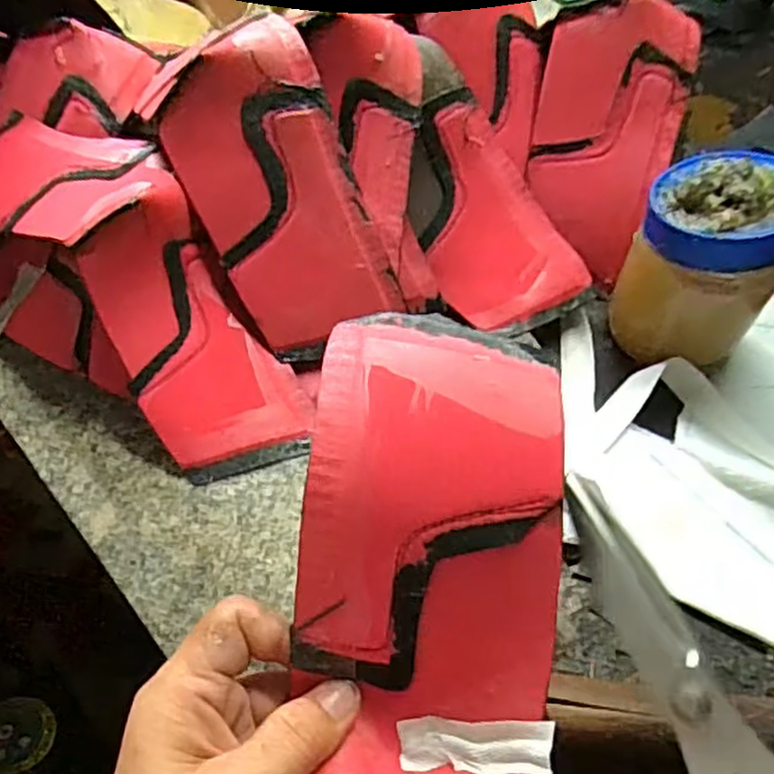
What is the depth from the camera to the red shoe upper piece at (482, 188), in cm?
40.7
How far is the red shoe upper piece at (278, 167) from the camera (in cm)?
36.5
